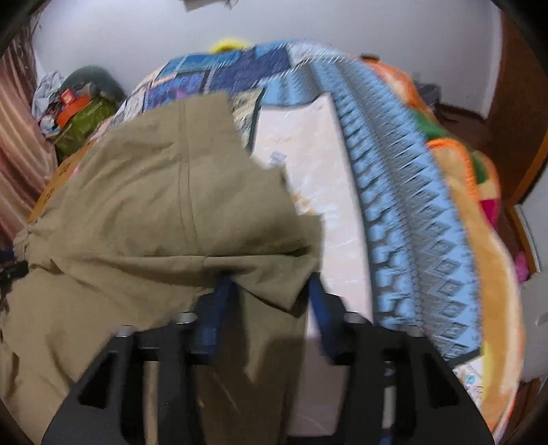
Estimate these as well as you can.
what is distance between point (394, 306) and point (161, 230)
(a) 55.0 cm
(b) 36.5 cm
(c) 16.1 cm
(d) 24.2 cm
c
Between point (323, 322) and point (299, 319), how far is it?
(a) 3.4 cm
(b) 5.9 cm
a
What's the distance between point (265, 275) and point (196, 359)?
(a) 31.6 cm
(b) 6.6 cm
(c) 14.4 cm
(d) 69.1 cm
b
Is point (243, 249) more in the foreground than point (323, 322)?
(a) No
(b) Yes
a
